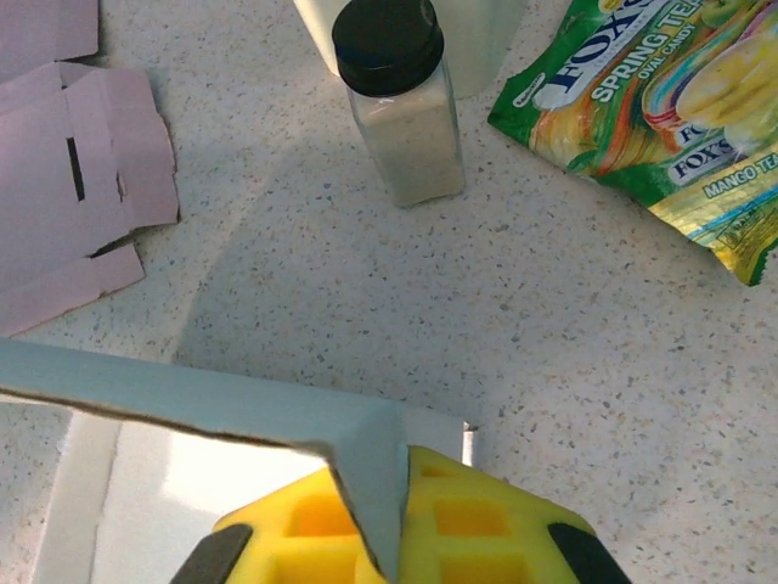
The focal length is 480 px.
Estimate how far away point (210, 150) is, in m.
0.321
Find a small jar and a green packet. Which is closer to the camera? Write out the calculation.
Small jar: pixel (387, 41), depth ≈ 17.8 cm
Green packet: pixel (649, 97), depth ≈ 22.2 cm
Compare the depths: 17.8 < 22.2
Closer to the camera: small jar
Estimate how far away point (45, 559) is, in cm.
23.5
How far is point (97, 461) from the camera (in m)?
0.245
